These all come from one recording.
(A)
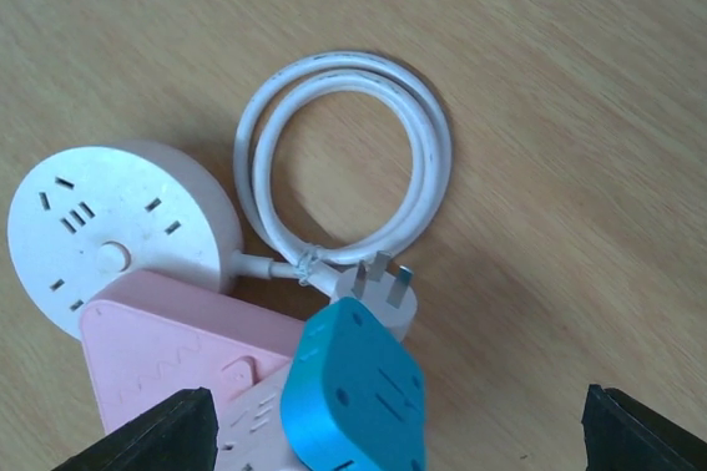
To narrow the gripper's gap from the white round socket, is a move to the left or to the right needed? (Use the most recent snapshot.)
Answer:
Left.
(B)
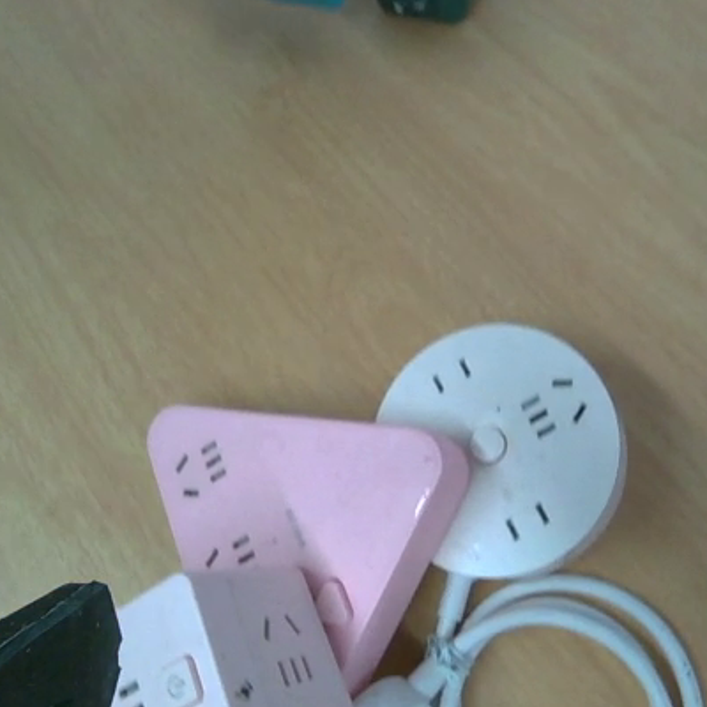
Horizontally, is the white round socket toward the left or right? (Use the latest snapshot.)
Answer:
Right.
